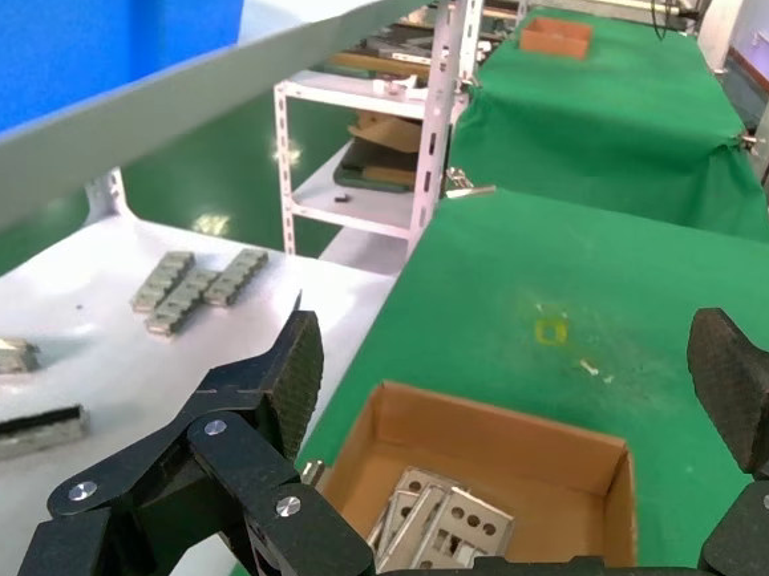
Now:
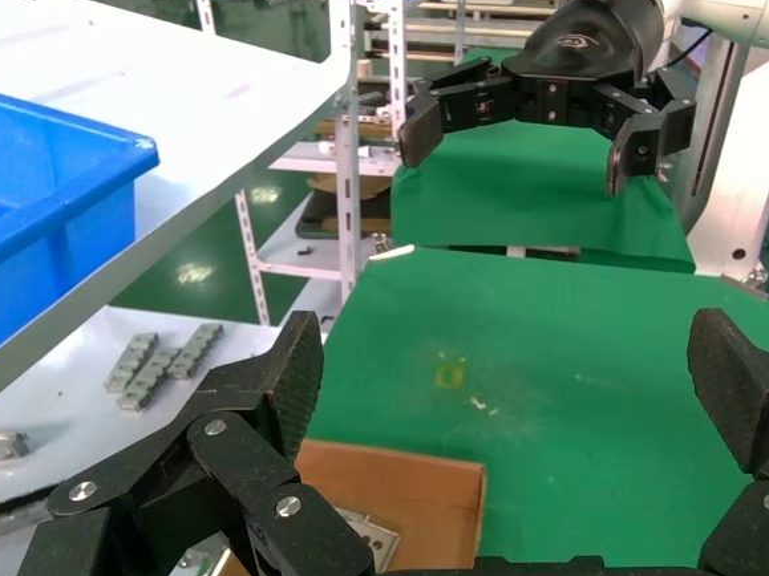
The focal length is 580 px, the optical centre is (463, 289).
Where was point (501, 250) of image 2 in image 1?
hidden
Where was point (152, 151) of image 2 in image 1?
out of view
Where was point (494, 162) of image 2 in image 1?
[570, 116]
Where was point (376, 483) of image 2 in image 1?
[479, 449]
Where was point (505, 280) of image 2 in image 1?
[603, 235]
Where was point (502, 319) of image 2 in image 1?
[606, 275]
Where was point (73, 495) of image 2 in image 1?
on the gripper
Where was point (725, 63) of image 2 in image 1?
out of view
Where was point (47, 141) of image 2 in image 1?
out of view
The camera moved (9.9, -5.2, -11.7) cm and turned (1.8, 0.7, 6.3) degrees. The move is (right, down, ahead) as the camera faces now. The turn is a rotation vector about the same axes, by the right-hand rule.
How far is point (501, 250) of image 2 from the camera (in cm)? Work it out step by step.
Same point in image 1: hidden, so can't triangulate
Depth ≈ 147.6 cm
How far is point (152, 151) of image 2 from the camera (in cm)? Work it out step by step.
Same point in image 1: out of view, so can't triangulate
Depth ≈ 33.6 cm
